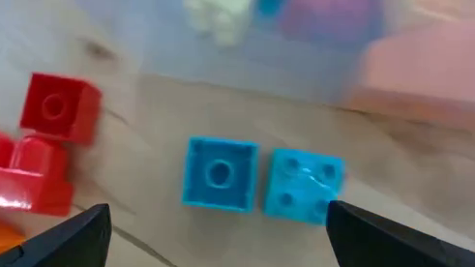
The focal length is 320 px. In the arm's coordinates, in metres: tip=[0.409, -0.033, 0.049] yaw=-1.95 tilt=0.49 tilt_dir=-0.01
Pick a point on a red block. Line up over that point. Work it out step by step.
Red block: pixel (3, 173)
Where the gripper would land: (237, 214)
Offset right in the picture ≈ -0.110 m
Offset up in the picture ≈ 0.020 m
Picture right, in the arm's axes = (cos(yaw), sin(yaw)) = (cos(-1.95), sin(-1.95)) = (-0.370, -0.929)
Picture up, in the arm's axes = (-sin(yaw), cos(yaw)) = (0.929, -0.370)
Move = offset right × picture right + offset up × picture up = -0.110 × (-0.370, -0.929) + 0.020 × (0.929, -0.370) = (0.059, 0.095) m
Target = tip + move = (0.409, -0.033) + (0.059, 0.095) = (0.468, 0.062) m
Distance to move = √(0.059² + 0.095²) = 0.112 m
Lined up to begin with (within 0.02 m)? 0.112 ≥ 0.02, so no
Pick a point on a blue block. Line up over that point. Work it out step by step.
Blue block: pixel (221, 162)
Where the gripper would land: (237, 214)
Offset right in the picture ≈ -0.006 m
Offset up in the picture ≈ 0.026 m
Picture right, in the arm's axes = (cos(yaw), sin(yaw)) = (cos(-1.95), sin(-1.95)) = (-0.370, -0.929)
Picture up, in the arm's axes = (-sin(yaw), cos(yaw)) = (0.929, -0.370)
Move = offset right × picture right + offset up × picture up = -0.006 × (-0.370, -0.929) + 0.026 × (0.929, -0.370) = (0.026, -0.004) m
Target = tip + move = (0.409, -0.033) + (0.026, -0.004) = (0.435, -0.037) m
Distance to move = √(0.026² + (-0.004)²) = 0.026 m
Lined up to begin with (within 0.02 m)? 0.026 ≥ 0.02, so no
